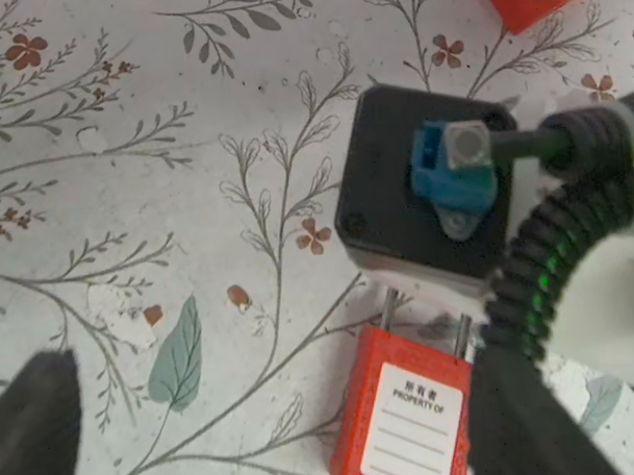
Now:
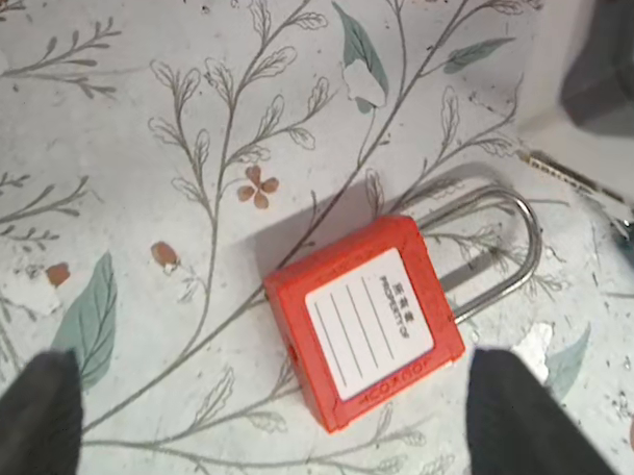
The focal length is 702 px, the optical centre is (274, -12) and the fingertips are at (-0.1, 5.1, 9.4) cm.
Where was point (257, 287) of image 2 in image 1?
[318, 322]
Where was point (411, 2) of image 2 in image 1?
[438, 69]
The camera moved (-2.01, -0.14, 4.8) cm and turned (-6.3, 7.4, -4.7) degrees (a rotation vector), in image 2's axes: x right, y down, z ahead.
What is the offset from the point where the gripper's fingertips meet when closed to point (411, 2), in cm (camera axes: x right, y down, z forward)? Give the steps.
Same point in image 1: (438, 69)
Lens distortion: small
Without the rotation = (438, 69) rotated by (6.3, -7.4, 4.7) degrees = (340, 0)
Disparity in x = 340 - 411 = -71 px
Pixels from centre = 340 - 274 = 66 px
Depth = (focal length * move right - pixels from centre * move ahead) / disparity = (702 * (-2.01) - 66 * 4.8) / (-71) = (-1411.02 - 316.8) / (-71) = -1727.82 / (-71) = 24.3 cm
Right of the camera = (x - centre x) * depth / focal length = (411 - 274) * 24.3 / 702 = 4.7 cm
Down from the camera = (y - centre y) * depth / focal length = (2 - (-12)) * 24.3 / 702 = 0.5 cm
Offset = (right, down, depth) - fingertips = (4.7, 0.5, 24.3) - (-0.1, 5.1, 9.4) = (4.8, -4.6, 14.9) cm
Would the fingertips close on that exact spot? no
